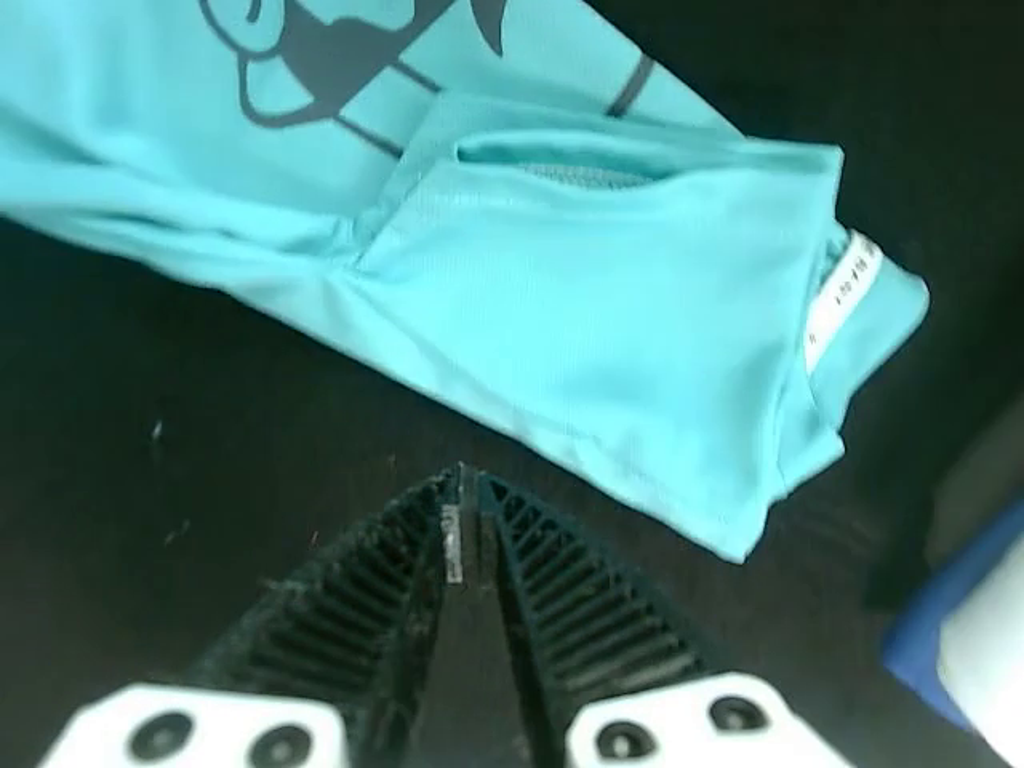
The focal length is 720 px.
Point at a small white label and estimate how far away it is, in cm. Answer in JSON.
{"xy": [836, 304], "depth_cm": 22.2}
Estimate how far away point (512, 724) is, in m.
0.258
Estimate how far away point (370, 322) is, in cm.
20.1
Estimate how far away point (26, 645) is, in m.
0.241
